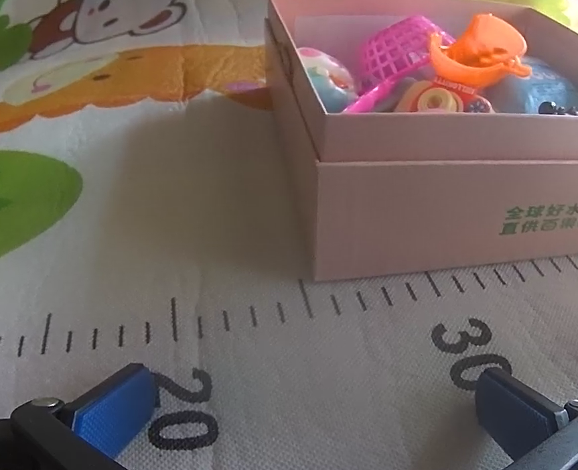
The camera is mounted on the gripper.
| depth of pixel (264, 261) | 203 millimeters |
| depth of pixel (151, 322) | 178 millimeters |
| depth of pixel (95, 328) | 175 millimeters |
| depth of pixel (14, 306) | 182 millimeters |
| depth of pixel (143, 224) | 224 millimeters |
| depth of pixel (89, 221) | 226 millimeters |
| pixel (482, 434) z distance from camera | 139 millimeters |
